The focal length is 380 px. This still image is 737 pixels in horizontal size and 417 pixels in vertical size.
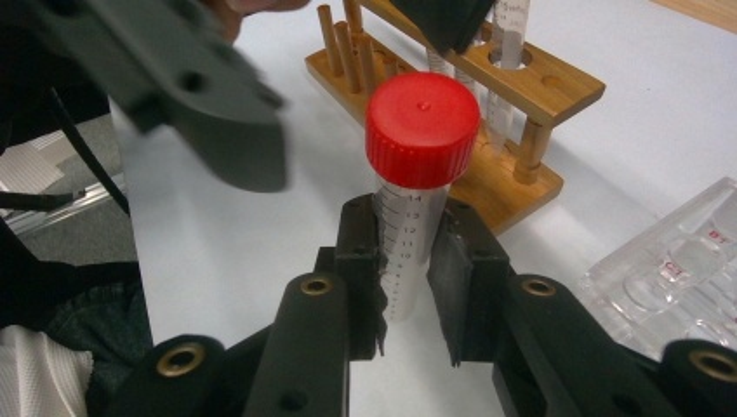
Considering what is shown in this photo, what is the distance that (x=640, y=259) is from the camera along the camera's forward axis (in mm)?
141

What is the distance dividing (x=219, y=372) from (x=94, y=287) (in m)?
0.388

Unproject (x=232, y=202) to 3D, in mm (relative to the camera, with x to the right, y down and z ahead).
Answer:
(-100, -4, 278)

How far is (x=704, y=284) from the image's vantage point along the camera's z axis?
135 millimetres

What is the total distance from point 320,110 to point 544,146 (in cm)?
19.0

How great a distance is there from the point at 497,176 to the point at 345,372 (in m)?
0.214

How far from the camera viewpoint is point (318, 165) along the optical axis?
0.290 m

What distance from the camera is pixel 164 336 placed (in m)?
0.221

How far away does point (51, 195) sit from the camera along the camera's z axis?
123.5 cm

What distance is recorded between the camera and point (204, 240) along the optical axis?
260mm

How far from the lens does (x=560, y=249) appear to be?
22.5cm

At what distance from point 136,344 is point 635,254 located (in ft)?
1.085

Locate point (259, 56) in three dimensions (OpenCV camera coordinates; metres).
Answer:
(-0.113, -0.159, 0.395)

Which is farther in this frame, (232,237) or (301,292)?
(232,237)

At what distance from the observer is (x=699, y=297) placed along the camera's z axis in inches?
5.24

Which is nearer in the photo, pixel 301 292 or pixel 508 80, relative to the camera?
pixel 301 292

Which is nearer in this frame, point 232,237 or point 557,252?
point 557,252
